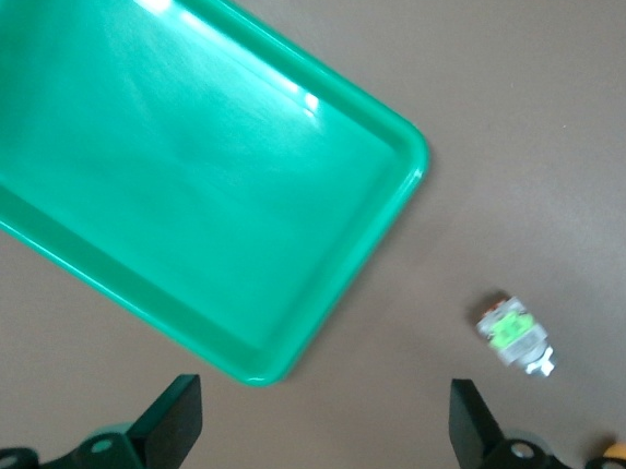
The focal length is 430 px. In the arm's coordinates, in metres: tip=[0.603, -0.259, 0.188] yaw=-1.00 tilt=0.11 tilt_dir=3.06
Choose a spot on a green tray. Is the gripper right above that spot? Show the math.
Green tray: at (200, 170)
Going straight down, the gripper lands at: (356, 277)
Offset right in the image ≈ -0.125 m
Offset up in the image ≈ 0.091 m
Image right, in the arm's axes = (cos(yaw), sin(yaw)) = (cos(-1.00), sin(-1.00)) = (0.540, -0.841)
Image up, in the arm's axes = (-sin(yaw), cos(yaw)) = (0.841, 0.540)
Move = offset right × image right + offset up × image up = -0.125 × (0.540, -0.841) + 0.091 × (0.841, 0.540) = (0.009, 0.154) m
Goal = tip + move = (0.603, -0.259) + (0.009, 0.154) = (0.612, -0.105) m
Distance to move = √(0.009² + 0.154²) = 0.154 m
Lined up (within 0.02 m)? 0.154 ≥ 0.02, so no
